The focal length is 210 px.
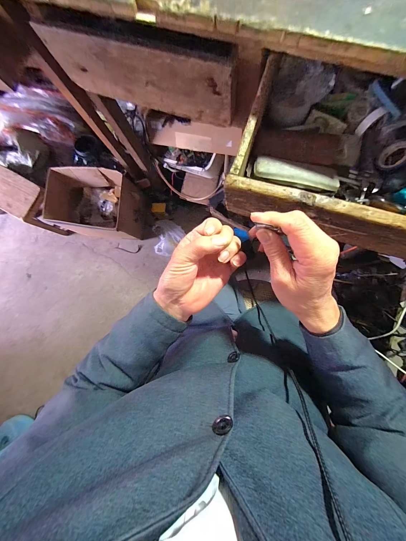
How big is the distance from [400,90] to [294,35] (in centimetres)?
26.7

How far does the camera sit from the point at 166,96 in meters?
0.435

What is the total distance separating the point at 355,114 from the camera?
382mm

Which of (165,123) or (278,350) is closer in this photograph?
(278,350)

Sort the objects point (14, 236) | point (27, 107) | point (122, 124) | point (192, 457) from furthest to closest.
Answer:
point (14, 236), point (27, 107), point (122, 124), point (192, 457)

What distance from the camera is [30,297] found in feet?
3.686

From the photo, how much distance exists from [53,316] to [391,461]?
131.3 centimetres

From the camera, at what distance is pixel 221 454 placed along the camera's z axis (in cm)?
18.0

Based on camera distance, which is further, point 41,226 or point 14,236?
point 14,236

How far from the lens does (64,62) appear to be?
1.438ft

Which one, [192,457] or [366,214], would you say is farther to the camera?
[366,214]

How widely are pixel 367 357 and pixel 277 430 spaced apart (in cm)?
14.9

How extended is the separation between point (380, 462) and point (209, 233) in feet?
1.029

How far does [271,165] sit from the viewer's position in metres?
0.368

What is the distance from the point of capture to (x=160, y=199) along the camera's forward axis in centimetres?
105.8

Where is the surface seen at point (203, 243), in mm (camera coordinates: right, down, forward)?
(1, -31, 238)

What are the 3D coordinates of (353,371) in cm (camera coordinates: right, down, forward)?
(18.9, 12.6, 25.9)

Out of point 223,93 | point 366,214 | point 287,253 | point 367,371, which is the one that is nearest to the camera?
point 287,253

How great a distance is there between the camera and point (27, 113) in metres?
0.930

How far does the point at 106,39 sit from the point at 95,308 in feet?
3.434

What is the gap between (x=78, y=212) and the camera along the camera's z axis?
1.055 meters

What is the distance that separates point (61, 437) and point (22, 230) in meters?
1.374

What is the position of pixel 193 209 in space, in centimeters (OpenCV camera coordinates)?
(-5.3, -33.0, 111.8)
